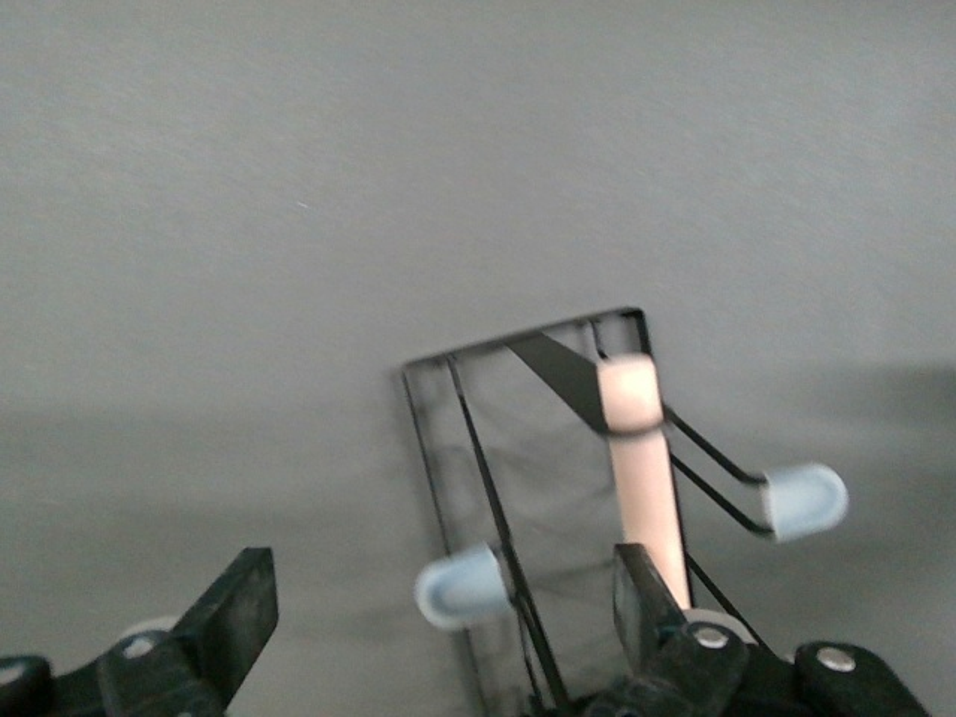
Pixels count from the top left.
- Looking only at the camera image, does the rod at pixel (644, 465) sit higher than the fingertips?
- Yes
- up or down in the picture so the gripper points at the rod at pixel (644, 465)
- Up
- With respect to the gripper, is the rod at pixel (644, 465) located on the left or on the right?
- Right
